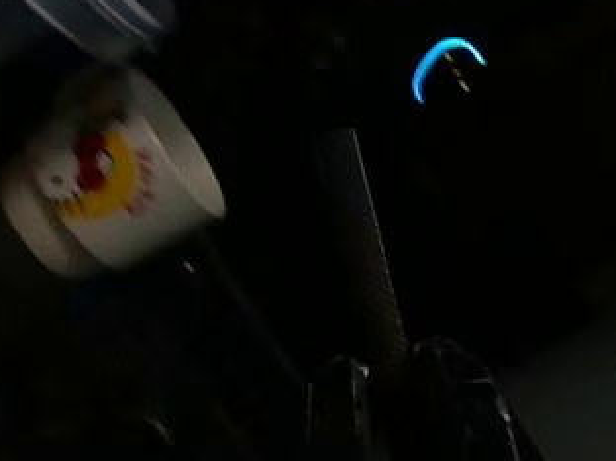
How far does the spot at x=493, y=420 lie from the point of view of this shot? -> The depth is 8.3 centimetres.
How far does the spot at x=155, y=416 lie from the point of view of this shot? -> The depth is 40.0 centimetres.
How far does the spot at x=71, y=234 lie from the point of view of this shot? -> The depth is 36.9 centimetres.
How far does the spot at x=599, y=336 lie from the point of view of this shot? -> The depth is 40.6 centimetres.
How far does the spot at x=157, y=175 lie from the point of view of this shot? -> The depth is 36.1 centimetres.
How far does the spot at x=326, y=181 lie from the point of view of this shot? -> The depth is 10.8 centimetres.
